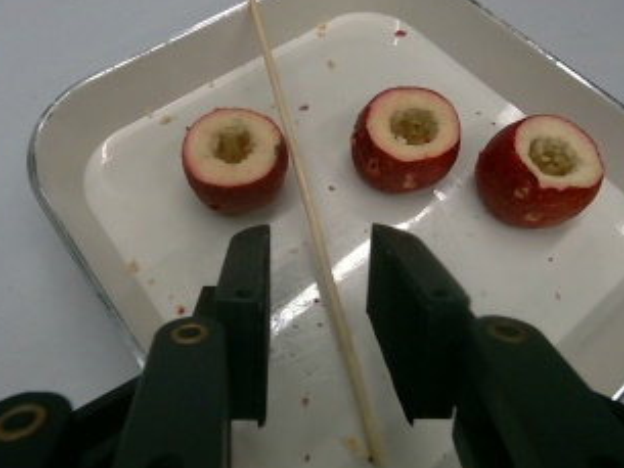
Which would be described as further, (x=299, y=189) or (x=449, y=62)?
(x=449, y=62)

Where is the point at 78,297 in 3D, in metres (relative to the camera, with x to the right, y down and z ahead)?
(-0.063, 0.017, 0.115)

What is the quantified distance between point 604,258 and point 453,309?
9.1cm

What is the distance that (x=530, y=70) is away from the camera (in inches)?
5.91

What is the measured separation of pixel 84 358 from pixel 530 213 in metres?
0.123

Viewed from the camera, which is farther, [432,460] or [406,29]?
[406,29]

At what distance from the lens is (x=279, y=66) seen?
0.511 ft

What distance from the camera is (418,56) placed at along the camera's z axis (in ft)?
0.540

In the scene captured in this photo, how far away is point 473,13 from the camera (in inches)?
6.12

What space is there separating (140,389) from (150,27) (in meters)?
0.154

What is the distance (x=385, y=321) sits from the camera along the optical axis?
84mm

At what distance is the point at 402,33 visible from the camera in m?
0.169

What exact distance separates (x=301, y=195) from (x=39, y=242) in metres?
0.077

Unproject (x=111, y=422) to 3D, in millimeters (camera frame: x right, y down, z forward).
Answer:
(-28, 26, 59)

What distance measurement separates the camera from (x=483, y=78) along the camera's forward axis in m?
0.161

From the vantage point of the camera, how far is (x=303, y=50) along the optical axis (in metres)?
0.161
